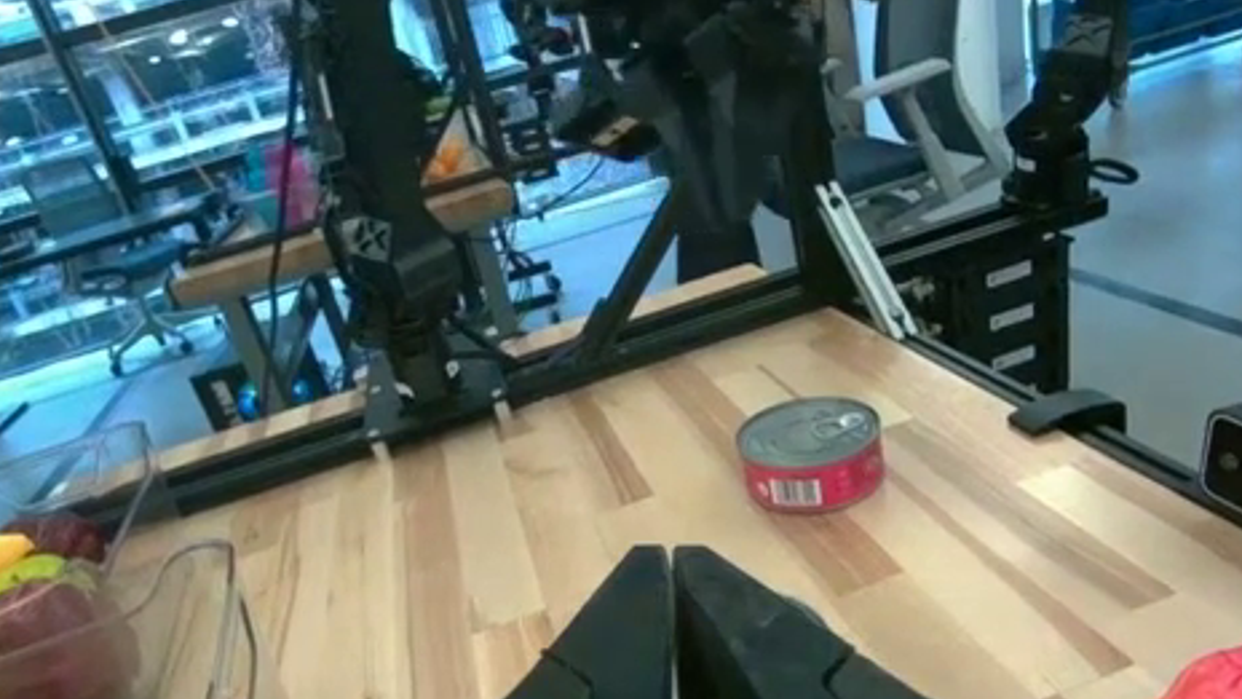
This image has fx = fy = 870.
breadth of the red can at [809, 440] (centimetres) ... 7.8
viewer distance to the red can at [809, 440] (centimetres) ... 50.6
